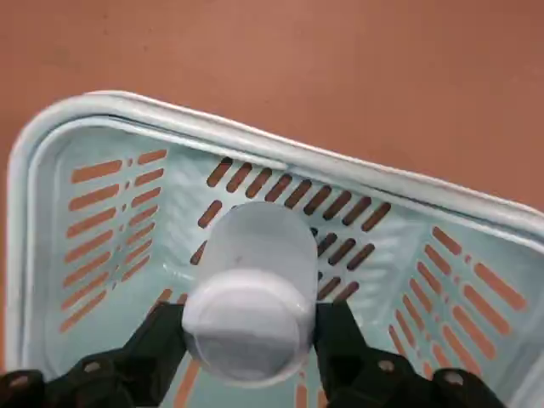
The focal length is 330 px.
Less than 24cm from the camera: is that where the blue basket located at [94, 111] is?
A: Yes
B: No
A
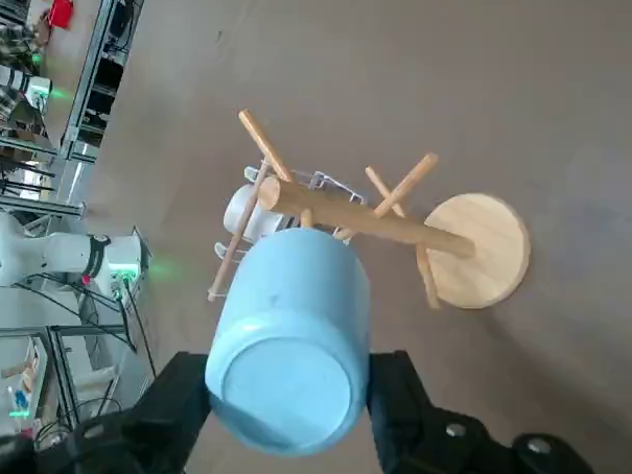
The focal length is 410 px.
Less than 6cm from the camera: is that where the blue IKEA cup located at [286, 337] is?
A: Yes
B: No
B
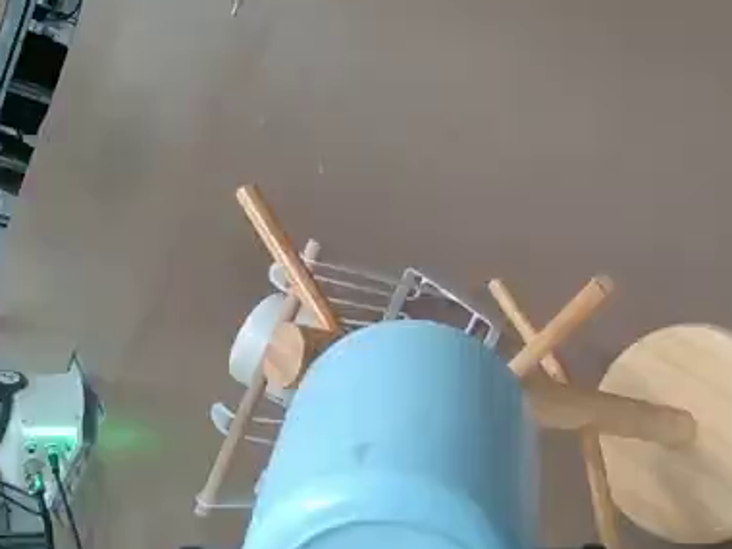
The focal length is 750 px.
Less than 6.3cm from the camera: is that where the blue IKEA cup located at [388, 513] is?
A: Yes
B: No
B
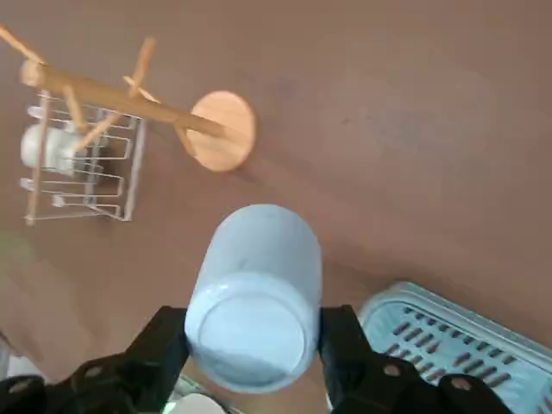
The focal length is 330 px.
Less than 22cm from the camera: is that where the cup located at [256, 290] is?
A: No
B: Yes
B
